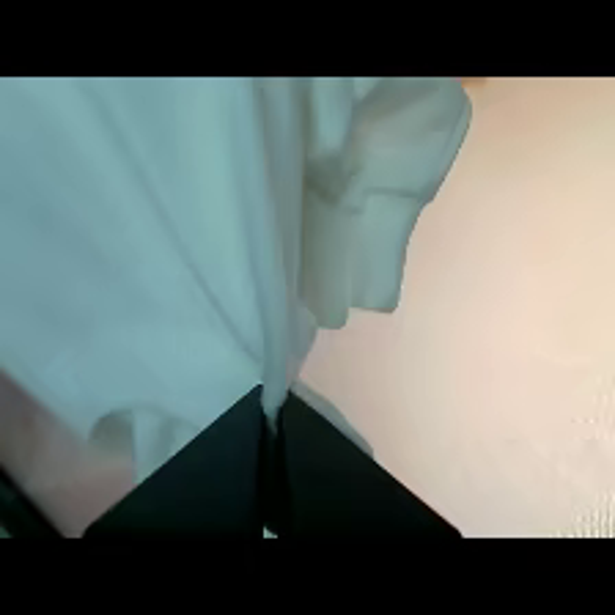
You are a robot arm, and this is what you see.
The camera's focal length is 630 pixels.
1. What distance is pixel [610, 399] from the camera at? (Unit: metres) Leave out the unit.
0.197
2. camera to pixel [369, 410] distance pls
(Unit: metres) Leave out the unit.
0.257
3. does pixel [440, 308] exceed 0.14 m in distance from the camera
Yes.
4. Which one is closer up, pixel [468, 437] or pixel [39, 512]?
pixel [468, 437]
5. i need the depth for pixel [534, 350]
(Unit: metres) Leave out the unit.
0.210
